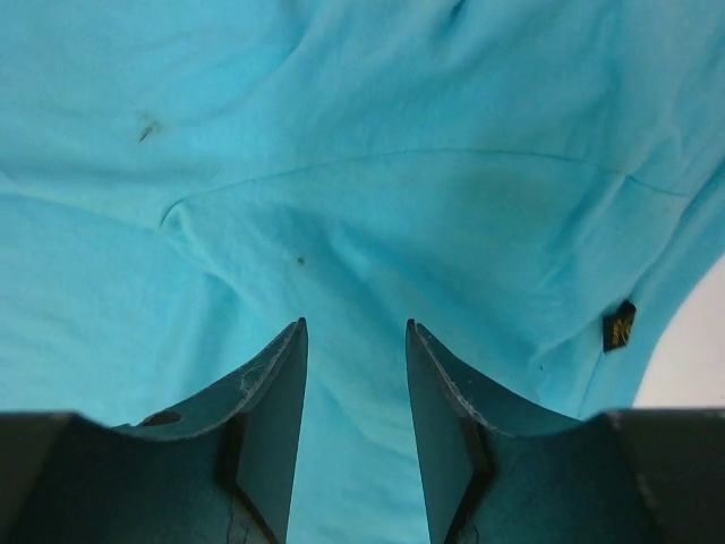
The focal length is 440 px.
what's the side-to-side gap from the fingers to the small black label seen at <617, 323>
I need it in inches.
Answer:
right 4.1 inches
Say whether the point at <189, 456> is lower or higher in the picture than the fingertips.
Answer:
lower
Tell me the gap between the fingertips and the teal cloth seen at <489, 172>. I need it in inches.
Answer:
3.1 inches
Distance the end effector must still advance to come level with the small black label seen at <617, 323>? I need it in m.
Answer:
0.017 metres
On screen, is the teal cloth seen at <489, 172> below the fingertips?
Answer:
no
